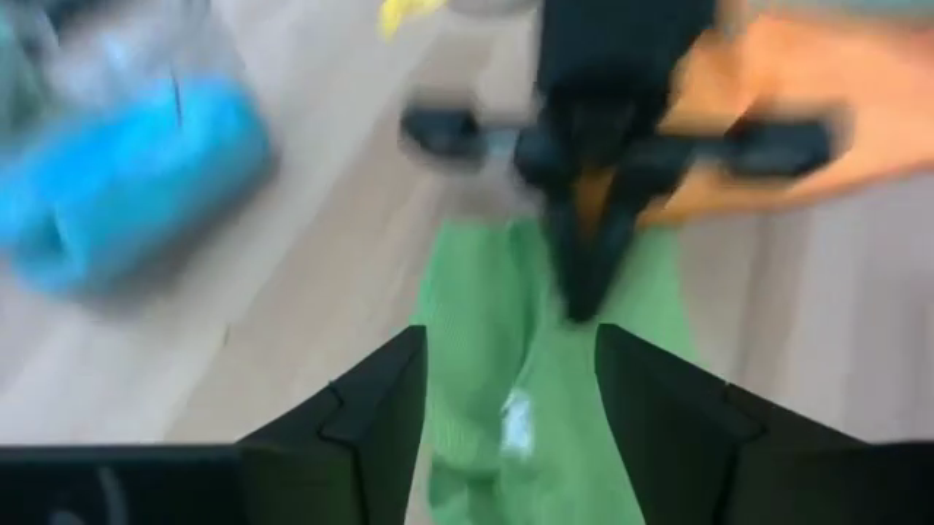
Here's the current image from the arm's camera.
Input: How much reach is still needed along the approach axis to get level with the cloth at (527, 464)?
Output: 6.3 centimeters.
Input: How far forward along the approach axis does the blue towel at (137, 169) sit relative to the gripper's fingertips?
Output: 13.5 centimeters.
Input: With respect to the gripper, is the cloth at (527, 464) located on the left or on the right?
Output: Right.
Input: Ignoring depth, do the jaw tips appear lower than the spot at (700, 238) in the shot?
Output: Yes.
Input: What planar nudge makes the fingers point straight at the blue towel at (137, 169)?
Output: 17.4 centimeters left, then 2.2 centimeters up.
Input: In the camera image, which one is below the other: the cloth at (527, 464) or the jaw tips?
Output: The cloth at (527, 464).
